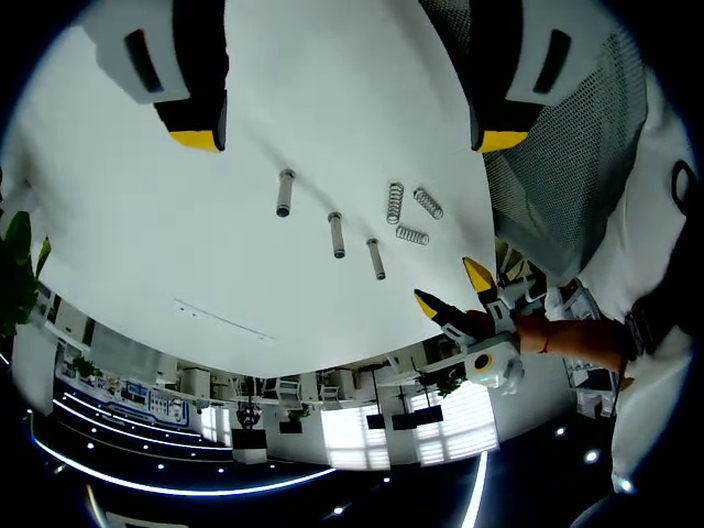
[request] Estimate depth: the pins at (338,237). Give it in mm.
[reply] 252 mm
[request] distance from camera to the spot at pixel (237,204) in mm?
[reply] 240 mm
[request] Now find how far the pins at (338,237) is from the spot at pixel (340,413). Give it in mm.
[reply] 5538 mm
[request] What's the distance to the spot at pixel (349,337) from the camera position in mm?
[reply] 644 mm
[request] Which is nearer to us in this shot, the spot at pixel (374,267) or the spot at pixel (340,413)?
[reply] the spot at pixel (374,267)
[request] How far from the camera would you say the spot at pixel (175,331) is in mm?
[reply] 520 mm
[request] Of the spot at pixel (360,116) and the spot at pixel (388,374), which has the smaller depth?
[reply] the spot at pixel (360,116)
